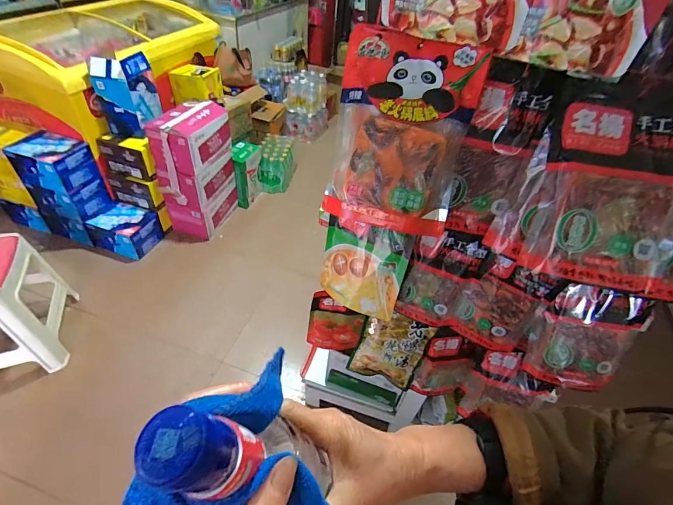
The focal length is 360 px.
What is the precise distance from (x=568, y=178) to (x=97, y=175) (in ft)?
6.389

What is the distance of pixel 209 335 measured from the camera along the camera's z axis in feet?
5.129

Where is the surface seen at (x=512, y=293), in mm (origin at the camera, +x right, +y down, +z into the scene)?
(324, 76, 658)

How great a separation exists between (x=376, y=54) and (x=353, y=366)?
70.2 centimetres

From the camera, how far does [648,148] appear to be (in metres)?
0.447

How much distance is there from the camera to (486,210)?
56.0cm

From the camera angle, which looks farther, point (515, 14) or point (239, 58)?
point (239, 58)

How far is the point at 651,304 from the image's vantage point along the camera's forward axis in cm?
59.9

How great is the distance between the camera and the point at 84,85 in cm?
154.8

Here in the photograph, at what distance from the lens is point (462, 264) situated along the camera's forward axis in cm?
66.0

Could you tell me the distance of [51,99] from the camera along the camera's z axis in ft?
5.015

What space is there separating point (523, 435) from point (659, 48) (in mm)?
492

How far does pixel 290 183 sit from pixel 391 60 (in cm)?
186.8

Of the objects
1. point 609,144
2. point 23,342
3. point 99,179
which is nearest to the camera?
point 609,144

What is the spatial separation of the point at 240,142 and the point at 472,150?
1779 mm

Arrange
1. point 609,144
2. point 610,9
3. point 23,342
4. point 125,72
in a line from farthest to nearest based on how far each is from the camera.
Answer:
point 125,72
point 23,342
point 609,144
point 610,9

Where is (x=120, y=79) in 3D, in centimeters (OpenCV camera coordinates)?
(-93.3, -74.7, 153.6)

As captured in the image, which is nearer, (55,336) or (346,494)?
(346,494)

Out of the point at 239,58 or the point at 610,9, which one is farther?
the point at 239,58

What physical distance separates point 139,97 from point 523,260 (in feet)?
5.751

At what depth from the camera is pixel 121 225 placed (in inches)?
67.38

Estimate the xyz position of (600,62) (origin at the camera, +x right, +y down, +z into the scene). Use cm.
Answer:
(30.4, -21.8, 40.9)

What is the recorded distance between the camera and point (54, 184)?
5.164 feet
